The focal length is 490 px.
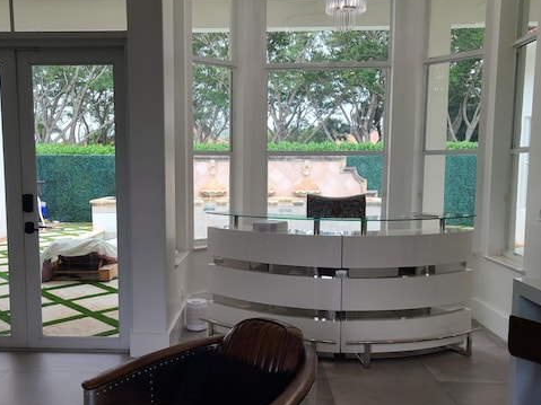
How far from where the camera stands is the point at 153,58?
143 inches

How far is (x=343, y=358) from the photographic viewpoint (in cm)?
396

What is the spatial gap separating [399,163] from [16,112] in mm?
4079

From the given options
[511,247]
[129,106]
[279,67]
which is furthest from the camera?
[279,67]

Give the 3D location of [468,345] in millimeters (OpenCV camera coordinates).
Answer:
(1629, 1188, 4099)

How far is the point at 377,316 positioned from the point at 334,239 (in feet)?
2.36

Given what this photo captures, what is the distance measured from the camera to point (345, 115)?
5960 millimetres

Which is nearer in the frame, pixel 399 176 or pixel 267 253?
pixel 267 253

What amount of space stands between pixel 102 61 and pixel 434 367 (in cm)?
353

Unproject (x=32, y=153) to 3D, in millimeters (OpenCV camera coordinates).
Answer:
(-1904, -388, 3810)

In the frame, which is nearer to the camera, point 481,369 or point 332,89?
point 481,369

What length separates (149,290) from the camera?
376 cm

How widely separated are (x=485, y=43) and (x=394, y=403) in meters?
3.74

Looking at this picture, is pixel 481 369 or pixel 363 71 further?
pixel 363 71

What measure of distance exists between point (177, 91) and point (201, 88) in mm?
593

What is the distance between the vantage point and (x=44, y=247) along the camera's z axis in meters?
3.90

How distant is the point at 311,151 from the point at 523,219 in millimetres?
2360

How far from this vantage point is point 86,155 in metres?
3.84

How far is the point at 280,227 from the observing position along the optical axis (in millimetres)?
3899

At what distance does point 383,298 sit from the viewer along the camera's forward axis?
3.76 m

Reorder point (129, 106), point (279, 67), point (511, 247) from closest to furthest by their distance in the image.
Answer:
point (129, 106), point (511, 247), point (279, 67)

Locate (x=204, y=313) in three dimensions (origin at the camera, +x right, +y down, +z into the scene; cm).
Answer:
(-62, 104, 452)

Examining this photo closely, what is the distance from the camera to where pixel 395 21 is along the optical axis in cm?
576
